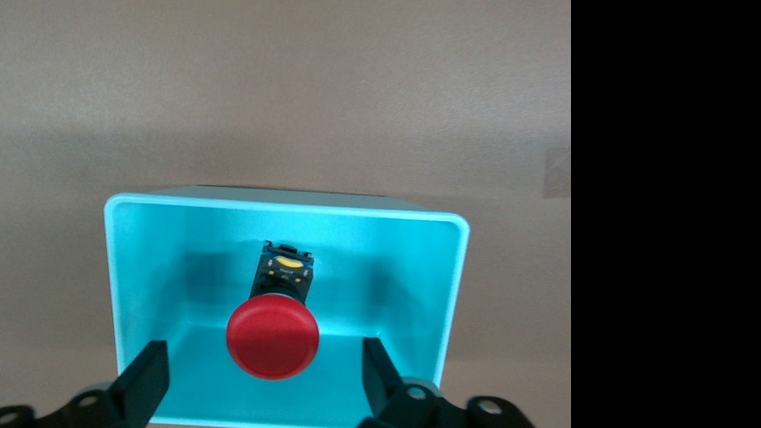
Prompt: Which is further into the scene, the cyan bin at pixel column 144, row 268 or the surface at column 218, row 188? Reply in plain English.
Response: That would be the surface at column 218, row 188.

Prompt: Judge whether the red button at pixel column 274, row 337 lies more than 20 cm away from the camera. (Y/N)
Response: N

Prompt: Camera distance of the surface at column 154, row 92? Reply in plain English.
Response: It's about 19.2 cm away.

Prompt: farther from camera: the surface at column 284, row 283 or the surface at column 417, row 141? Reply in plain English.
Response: It would be the surface at column 417, row 141.

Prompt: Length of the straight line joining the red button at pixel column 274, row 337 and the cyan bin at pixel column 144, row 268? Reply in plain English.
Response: I get 7.2 cm.

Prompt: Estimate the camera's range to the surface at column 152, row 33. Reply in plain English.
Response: The surface at column 152, row 33 sits about 18.5 cm away.

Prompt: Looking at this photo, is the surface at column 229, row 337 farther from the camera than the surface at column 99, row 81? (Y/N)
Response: N

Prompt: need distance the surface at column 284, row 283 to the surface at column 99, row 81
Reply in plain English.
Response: Around 15.2 cm.

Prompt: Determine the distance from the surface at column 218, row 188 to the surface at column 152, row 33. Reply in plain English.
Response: Around 9.0 cm.

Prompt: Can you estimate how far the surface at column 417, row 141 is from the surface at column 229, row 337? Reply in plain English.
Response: Straight line: 14.4 cm.

